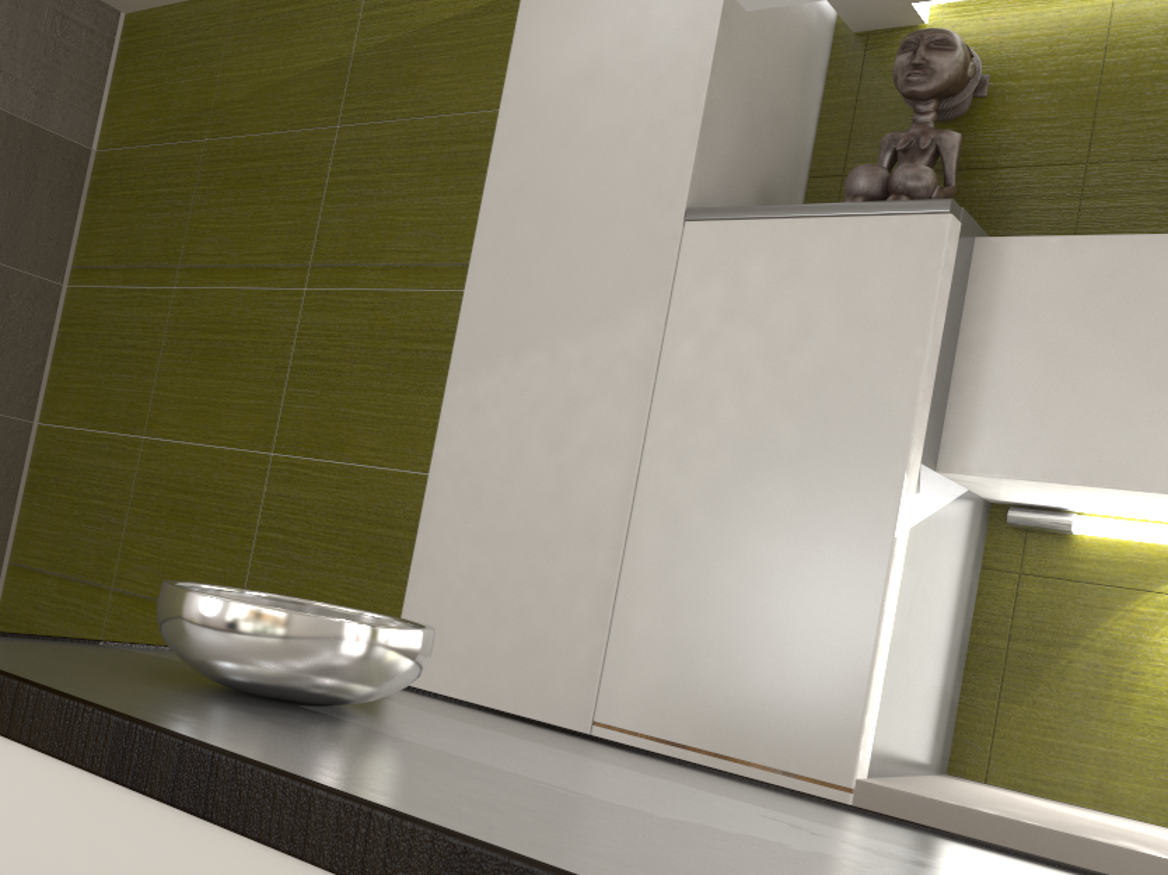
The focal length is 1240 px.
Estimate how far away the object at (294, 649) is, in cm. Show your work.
Endpoints: (156, 618), (424, 662)
True span ~ 31.1 cm
Span in the image = sqrt((424 - 156)**2 + (662 - 618)**2) = 272 px
Depth = focal length * true span / span in the image = 1240 * 31.1 / 272 = 141.8 cm
